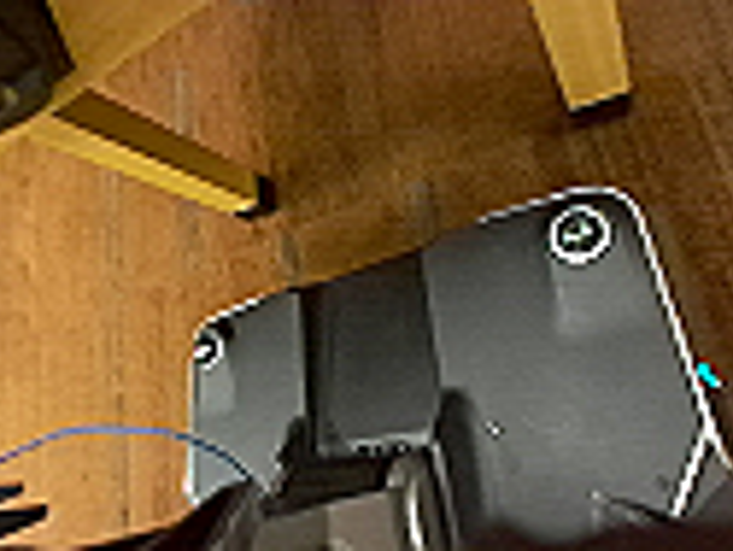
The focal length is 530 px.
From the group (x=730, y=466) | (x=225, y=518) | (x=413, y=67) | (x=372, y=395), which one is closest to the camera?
(x=225, y=518)

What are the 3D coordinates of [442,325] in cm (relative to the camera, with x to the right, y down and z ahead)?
(8.3, 5.5, 58.4)

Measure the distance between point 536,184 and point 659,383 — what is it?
0.450 m

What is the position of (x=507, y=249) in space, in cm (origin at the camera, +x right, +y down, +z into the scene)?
(14.7, -2.8, 56.5)

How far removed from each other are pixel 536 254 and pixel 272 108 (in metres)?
0.860

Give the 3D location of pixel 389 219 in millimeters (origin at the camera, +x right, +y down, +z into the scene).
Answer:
(42, -103, 983)

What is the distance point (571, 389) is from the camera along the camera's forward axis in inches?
19.57

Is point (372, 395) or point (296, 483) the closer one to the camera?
point (296, 483)

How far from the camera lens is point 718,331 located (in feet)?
2.261

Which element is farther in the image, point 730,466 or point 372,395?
point 372,395

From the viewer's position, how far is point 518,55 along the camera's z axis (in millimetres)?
896

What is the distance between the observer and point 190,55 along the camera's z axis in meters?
1.428

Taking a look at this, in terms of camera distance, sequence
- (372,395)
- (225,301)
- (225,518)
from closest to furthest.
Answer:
1. (225,518)
2. (372,395)
3. (225,301)

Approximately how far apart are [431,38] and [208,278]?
2.323 feet

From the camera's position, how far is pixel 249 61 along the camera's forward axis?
50.98 inches

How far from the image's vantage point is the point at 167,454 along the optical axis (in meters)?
1.186

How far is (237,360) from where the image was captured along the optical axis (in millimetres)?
752

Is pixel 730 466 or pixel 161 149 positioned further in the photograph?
pixel 161 149

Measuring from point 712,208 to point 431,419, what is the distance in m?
0.475

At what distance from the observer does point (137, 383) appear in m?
1.306

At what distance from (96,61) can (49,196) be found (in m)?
1.618

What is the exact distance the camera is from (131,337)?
1.354m

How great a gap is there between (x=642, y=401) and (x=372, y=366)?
0.972 ft
